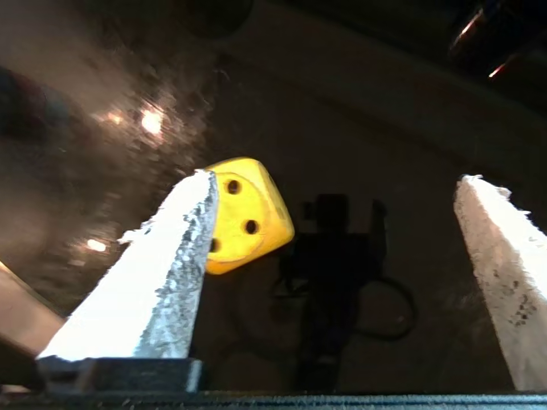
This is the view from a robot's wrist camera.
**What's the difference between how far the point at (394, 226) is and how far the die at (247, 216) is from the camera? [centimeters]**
3.2 cm

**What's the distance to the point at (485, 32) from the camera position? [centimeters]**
22.4 cm

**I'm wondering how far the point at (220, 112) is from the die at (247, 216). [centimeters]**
8.6 cm

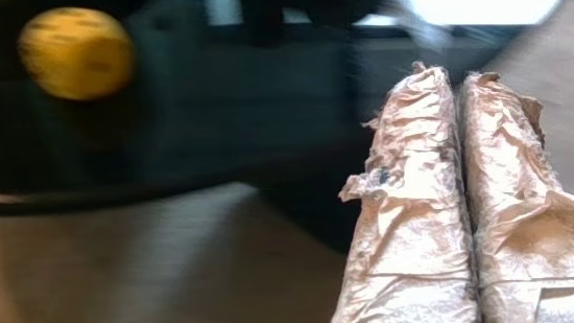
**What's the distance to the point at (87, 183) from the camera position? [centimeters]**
46.8 cm

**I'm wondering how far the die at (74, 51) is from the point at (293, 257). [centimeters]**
51.4 cm

